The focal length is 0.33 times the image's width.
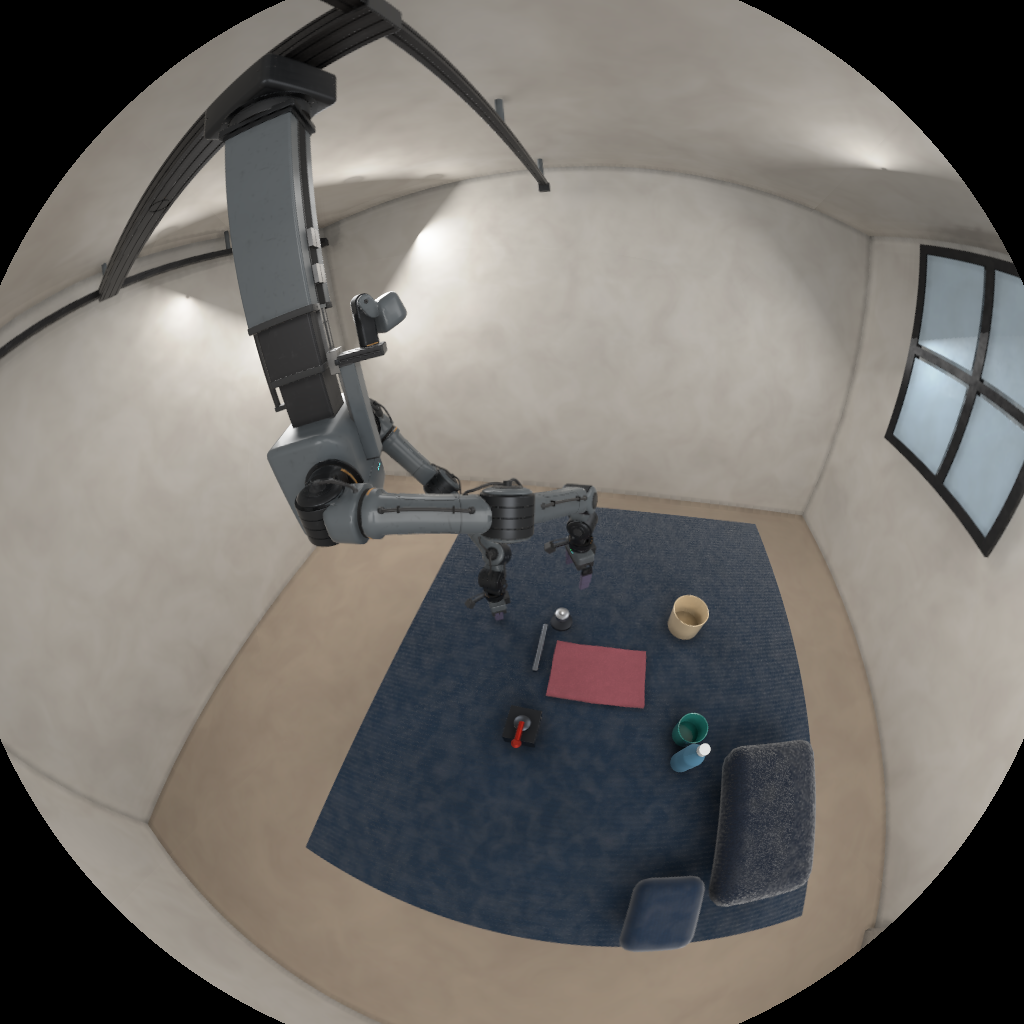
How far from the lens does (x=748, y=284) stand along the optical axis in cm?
150.1

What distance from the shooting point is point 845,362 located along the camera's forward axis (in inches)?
58.58

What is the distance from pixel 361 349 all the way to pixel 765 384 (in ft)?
8.57

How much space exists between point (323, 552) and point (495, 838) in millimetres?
2554

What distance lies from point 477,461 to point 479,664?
2.24 m

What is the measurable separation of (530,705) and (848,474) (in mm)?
2838

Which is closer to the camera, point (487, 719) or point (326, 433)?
point (326, 433)

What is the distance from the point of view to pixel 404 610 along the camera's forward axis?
206.1 cm

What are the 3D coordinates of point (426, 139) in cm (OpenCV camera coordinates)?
(-40.3, -175.5, 84.5)

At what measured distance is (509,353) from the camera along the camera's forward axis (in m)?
2.33

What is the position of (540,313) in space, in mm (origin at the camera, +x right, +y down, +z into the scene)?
(200, -1391, 2081)

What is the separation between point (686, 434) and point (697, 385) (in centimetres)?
41.1

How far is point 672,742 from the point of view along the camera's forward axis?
0.74 m

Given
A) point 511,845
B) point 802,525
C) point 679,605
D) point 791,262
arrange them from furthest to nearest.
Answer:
point 802,525
point 791,262
point 679,605
point 511,845

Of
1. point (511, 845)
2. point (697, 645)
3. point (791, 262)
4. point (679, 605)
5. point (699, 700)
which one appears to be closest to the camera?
point (511, 845)

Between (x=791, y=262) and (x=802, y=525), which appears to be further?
(x=802, y=525)

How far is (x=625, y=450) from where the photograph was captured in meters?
2.59

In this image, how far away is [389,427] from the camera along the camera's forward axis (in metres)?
0.95

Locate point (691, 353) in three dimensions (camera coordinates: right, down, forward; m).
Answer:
(1.259, -1.111, 1.956)

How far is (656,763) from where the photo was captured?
69.8 cm

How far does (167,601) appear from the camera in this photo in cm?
122.0

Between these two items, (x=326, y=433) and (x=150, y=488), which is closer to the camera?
(x=326, y=433)

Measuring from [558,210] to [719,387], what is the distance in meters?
1.68
